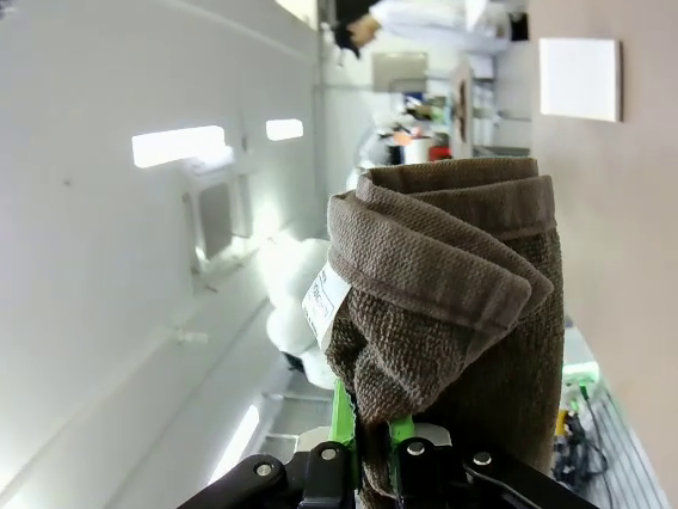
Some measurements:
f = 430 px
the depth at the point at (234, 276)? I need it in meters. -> About 3.351 meters from the camera.
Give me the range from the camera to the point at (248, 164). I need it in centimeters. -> It's about 354.3 centimeters away.
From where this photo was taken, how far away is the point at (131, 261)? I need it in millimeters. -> 2166 millimeters or so.
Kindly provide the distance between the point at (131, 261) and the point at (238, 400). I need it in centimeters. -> Straight line: 166.7 centimeters.
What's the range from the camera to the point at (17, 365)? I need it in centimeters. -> Approximately 138.1 centimeters.
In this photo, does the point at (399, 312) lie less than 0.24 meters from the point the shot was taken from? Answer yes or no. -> yes
